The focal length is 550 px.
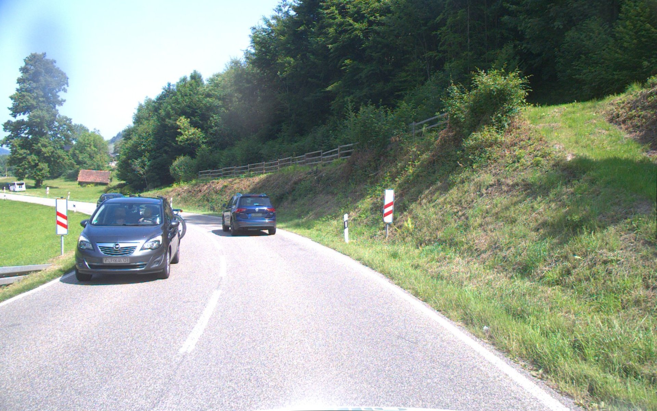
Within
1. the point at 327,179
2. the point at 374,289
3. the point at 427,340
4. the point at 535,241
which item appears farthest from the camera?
the point at 327,179

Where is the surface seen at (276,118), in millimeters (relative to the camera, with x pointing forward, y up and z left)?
(59658, 8569, 6172)

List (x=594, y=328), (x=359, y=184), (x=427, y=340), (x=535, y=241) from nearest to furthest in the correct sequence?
(x=594, y=328), (x=427, y=340), (x=535, y=241), (x=359, y=184)

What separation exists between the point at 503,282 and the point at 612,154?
502 cm

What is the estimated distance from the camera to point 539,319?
6170 mm

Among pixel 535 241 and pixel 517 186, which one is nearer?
pixel 535 241

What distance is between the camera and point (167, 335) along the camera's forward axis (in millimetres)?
6412

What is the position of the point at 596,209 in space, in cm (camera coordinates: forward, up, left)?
(801, -10, -380)

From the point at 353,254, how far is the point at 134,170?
224 ft

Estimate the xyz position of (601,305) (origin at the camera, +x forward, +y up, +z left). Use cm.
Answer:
(595, -106, -287)

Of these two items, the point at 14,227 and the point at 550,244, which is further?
the point at 14,227

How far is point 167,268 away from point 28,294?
8.96 ft

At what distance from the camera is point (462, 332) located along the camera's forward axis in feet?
21.4

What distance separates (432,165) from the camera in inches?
769

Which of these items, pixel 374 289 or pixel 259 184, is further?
pixel 259 184

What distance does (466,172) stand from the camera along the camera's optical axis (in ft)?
48.5

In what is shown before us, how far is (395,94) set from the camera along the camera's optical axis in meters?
41.4

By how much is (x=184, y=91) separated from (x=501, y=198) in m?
67.0

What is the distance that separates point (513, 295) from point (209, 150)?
66863 millimetres

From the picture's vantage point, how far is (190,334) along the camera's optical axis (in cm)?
647

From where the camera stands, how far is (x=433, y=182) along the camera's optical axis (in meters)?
18.0

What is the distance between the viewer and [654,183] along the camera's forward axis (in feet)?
26.7

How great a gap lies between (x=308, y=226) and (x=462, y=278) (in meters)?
17.5
